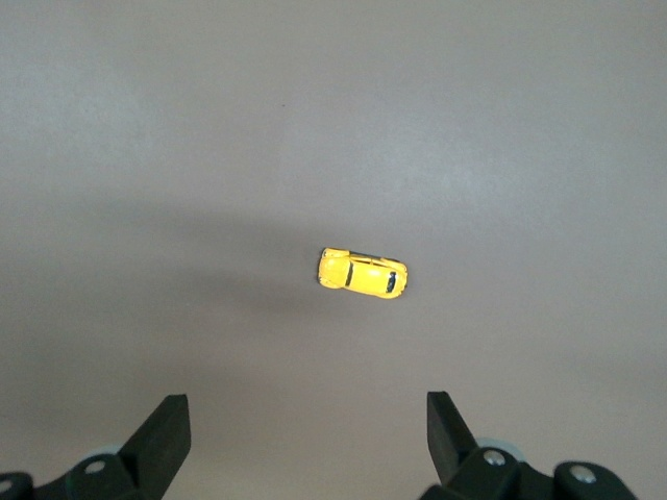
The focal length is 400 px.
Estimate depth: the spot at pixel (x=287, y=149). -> roughly 18.8 in
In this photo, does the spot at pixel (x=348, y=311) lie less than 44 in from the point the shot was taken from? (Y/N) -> Y
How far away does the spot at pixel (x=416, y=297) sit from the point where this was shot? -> roughly 19.5 in
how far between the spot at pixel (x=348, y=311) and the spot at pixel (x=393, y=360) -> roughly 3.3 in
